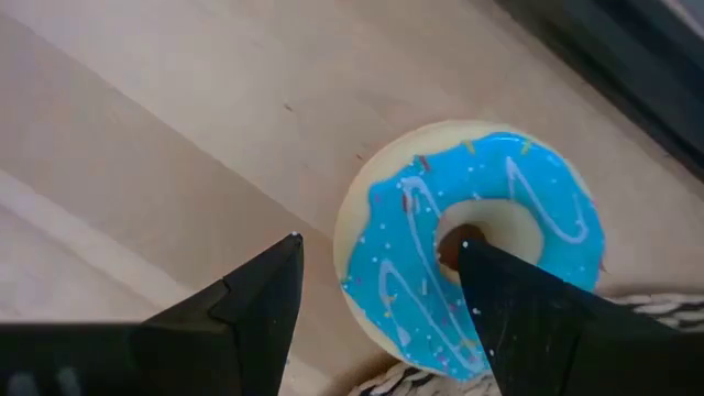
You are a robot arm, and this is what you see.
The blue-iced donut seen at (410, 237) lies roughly 1.1 centimeters from the fingertips.
